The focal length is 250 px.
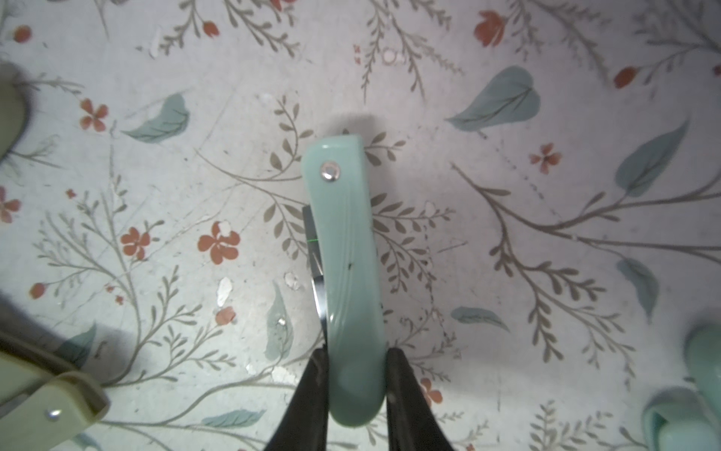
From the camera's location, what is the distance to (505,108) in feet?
0.317

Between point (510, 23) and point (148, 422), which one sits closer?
point (510, 23)

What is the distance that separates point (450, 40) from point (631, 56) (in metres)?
0.067

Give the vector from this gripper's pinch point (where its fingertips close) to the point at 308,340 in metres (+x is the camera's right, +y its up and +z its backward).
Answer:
(-0.021, 0.002, -0.014)

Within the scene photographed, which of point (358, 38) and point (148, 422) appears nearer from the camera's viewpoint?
point (358, 38)

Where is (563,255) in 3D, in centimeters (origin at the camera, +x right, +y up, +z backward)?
(8.3, -1.3, -10.2)

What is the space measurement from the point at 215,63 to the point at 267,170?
4.3 cm

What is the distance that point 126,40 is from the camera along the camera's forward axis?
99mm

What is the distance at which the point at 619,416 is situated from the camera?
0.108 metres

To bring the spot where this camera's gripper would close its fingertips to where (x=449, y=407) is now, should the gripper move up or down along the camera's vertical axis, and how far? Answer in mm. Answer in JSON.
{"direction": "down", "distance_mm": 25}

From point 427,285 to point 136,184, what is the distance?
12.7 cm

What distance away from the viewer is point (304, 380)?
2.99 inches

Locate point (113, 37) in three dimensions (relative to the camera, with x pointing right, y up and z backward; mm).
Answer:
(-96, 67, -99)

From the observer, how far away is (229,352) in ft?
0.364

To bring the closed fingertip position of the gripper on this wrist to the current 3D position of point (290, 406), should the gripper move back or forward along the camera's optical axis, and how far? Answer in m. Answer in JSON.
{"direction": "back", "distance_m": 0.029}

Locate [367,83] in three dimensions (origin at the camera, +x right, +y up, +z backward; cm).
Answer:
(0.4, 5.0, -9.7)

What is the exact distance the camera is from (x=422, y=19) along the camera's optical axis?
0.094 meters

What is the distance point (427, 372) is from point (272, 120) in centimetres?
11.7

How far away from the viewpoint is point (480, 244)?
0.335ft

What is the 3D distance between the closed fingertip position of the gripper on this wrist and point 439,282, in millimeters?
44

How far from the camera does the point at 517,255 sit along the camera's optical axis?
0.102 m

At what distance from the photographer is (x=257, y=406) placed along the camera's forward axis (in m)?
0.113

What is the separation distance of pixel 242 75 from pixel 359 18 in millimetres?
49

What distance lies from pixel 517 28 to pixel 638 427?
0.161 metres
